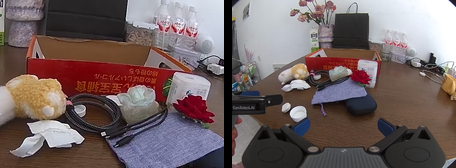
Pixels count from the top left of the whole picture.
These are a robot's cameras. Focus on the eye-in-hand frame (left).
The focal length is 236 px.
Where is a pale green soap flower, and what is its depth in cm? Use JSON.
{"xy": [136, 104], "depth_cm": 32.6}
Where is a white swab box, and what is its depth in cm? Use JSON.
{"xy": [189, 90], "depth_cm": 34.3}
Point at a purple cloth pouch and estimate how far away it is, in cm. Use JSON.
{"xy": [163, 148], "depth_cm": 27.4}
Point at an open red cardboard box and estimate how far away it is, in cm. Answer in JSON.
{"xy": [97, 71], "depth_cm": 40.4}
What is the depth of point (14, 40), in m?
0.74
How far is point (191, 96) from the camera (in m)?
0.32
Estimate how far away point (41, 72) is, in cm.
39.4
